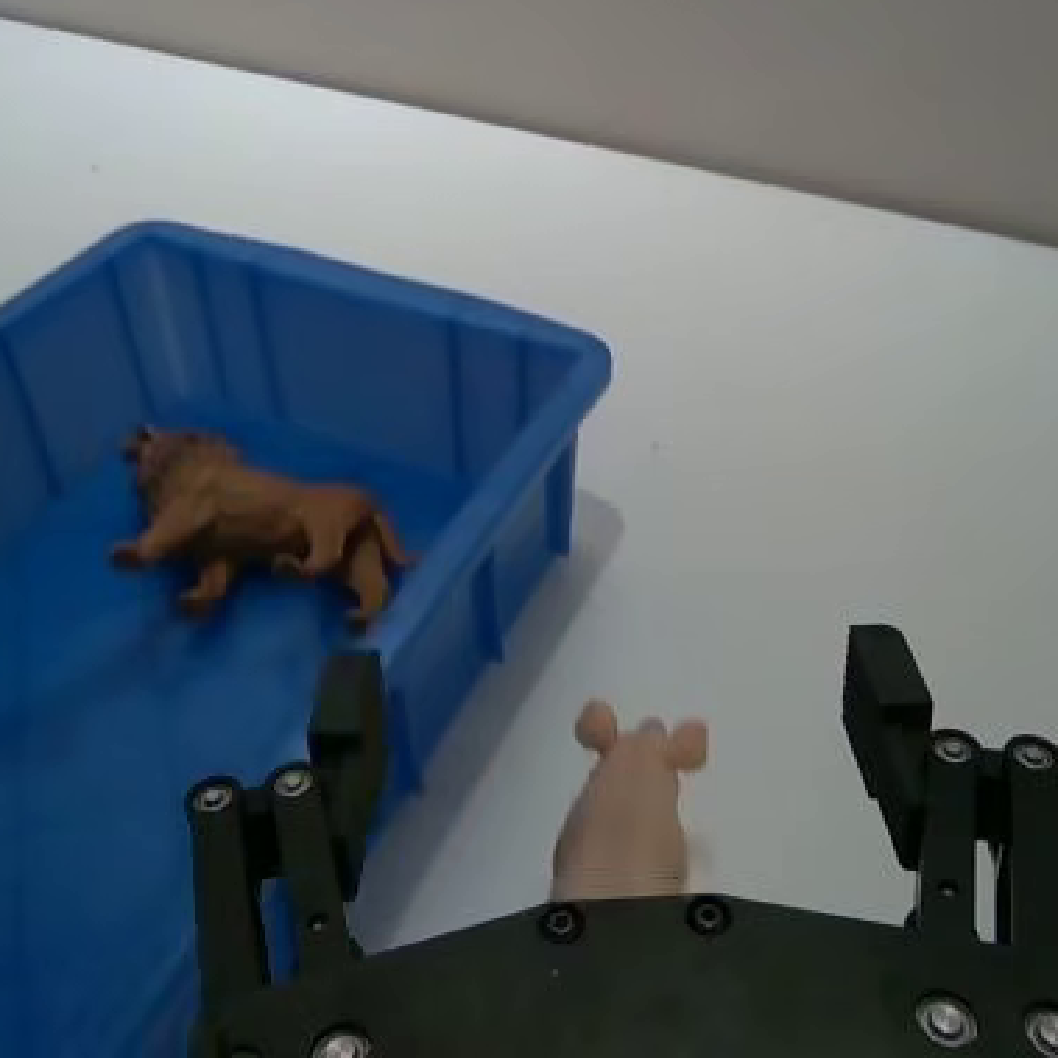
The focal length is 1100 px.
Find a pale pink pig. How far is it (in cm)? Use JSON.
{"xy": [623, 810], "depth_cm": 23.5}
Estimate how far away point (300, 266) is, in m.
0.356
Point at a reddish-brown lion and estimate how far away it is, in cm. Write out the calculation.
Location: (258, 515)
Opposite edges: (147, 515), (402, 544)
Size in pixels = sqrt((402 - 147)^2 + (544 - 515)^2) = 257 px
Physical size: about 7.4 cm
Depth = focal length * physical size / size in pixels = 1100 * 7.4 / 257 = 31.7 cm
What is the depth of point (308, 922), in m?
0.129
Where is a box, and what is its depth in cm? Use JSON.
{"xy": [526, 350], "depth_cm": 33.3}
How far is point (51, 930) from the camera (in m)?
0.255
